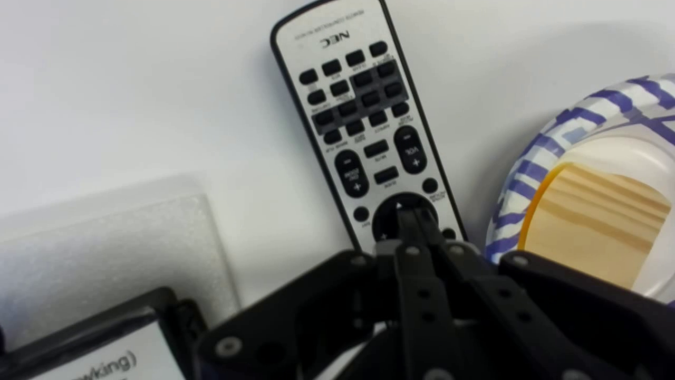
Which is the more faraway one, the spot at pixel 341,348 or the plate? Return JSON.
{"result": "plate"}
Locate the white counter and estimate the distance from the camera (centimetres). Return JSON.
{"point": [158, 106], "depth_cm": 17.6}
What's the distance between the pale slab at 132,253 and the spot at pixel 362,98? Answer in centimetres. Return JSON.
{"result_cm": 12.9}
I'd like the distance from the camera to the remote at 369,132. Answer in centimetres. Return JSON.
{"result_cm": 17.0}
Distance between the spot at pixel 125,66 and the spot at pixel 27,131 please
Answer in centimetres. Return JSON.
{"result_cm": 5.2}
